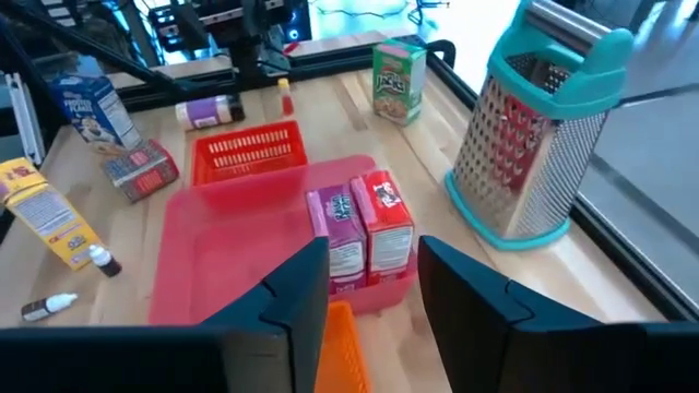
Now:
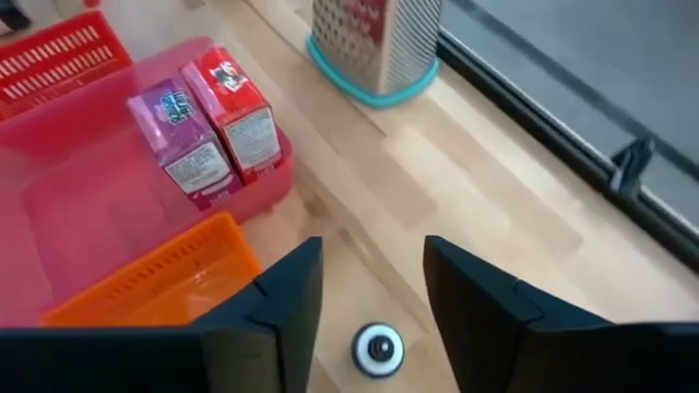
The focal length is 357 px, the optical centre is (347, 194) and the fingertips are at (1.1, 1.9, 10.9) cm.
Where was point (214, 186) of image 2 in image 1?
[346, 277]
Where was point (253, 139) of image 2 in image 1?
[391, 248]
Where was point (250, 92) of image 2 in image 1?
[401, 211]
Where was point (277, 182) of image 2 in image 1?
[393, 291]
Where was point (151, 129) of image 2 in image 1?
[319, 219]
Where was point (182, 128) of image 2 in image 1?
[343, 225]
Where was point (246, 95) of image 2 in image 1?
[397, 212]
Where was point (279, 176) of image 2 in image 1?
[396, 286]
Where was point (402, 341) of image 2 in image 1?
out of view
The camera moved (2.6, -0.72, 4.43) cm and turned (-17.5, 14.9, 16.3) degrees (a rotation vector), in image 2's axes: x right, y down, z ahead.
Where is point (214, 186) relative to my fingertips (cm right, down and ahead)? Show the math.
In image 1: (346, 277)
Lens distortion: small
Without the rotation = (346, 277) rotated by (17.5, -14.9, -16.3) degrees = (261, 178)
Shift in x = 261 − 214 = 47 px
Pixels from centre = 261 − 347 = -86 px
Depth = (focal length × move right − pixels from centre × move ahead) ÷ shift = (357 × 2.6 − (-86) × 4.43) ÷ 47 = (928.2 − (-380.98)) ÷ 47 = 1309.18 ÷ 47 = 27.9 cm
Right of the camera = (x − centre x) × depth ÷ focal length = (214 − 347) × 27.9 ÷ 357 = -10.4 cm
Down from the camera = (y − centre y) × depth ÷ focal length = (186 − 194) × 27.9 ÷ 357 = -0.6 cm
Offset = (right, down, depth) − fingertips = (-10.4, -0.6, 27.9) − (1.1, 1.9, 10.9) = (-11.5, -2.5, 17.0) cm
If I closed now, would that point be between the fingertips? no
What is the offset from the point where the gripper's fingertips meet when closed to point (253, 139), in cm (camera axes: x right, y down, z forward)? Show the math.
In image 1: (391, 248)
Lens distortion: small
Without the rotation = (391, 248) rotated by (17.5, -14.9, -16.3) degrees = (296, 138)
Shift in x = 296 − 253 = 43 px
Pixels from centre = 296 − 347 = -51 px
Depth = (focal length × move right − pixels from centre × move ahead) ÷ shift = (357 × 2.6 − (-51) × 4.43) ÷ 43 = (928.2 − (-225.93)) ÷ 43 = 1154.13 ÷ 43 = 26.8 cm
Right of the camera = (x − centre x) × depth ÷ focal length = (253 − 347) × 26.8 ÷ 357 = -7.1 cm
Down from the camera = (y − centre y) × depth ÷ focal length = (139 − 194) × 26.8 ÷ 357 = -4.1 cm
Offset = (right, down, depth) − fingertips = (-7.1, -4.1, 26.8) − (1.1, 1.9, 10.9) = (-8.2, -6.0, 15.9) cm
If I closed now, would that point be between the fingertips? no
